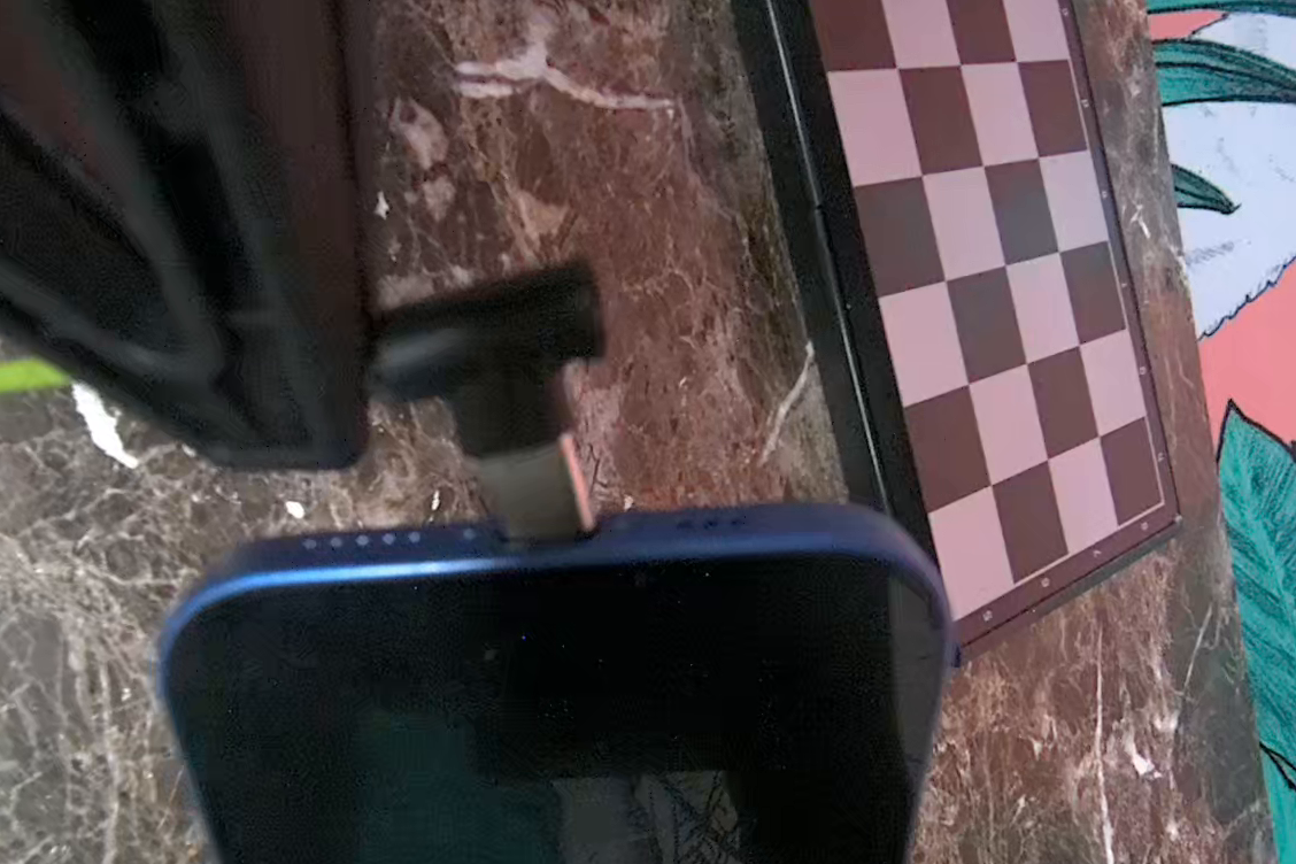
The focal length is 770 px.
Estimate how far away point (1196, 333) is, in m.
0.370
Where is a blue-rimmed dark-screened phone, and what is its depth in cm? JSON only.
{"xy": [555, 773], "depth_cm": 7.2}
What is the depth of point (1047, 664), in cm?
30.7
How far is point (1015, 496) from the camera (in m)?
0.256
